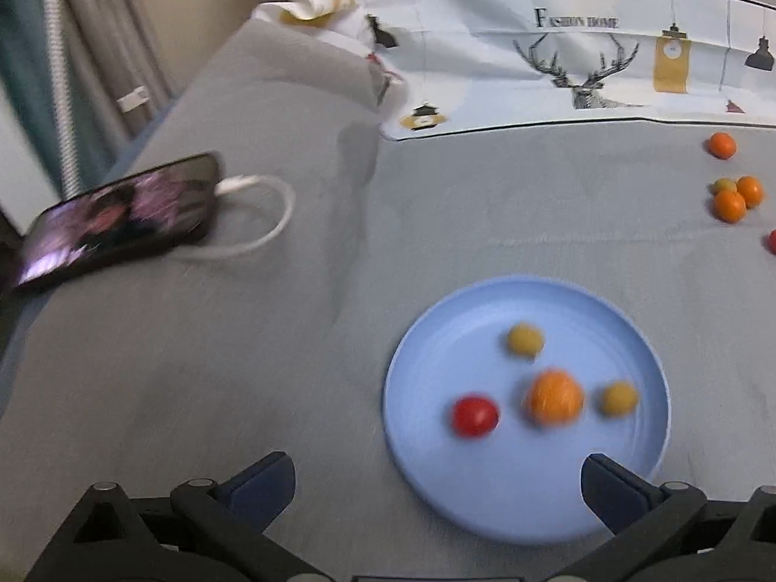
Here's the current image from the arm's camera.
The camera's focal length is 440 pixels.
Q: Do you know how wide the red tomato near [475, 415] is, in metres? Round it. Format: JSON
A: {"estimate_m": 0.03}
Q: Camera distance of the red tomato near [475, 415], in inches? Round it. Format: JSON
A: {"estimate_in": 11}
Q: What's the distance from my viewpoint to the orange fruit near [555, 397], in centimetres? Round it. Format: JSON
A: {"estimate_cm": 28}
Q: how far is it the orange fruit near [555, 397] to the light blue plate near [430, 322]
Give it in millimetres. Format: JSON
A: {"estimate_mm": 107}
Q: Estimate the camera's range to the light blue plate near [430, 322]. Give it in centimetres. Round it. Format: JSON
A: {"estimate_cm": 33}
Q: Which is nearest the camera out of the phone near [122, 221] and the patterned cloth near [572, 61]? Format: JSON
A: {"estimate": "phone"}
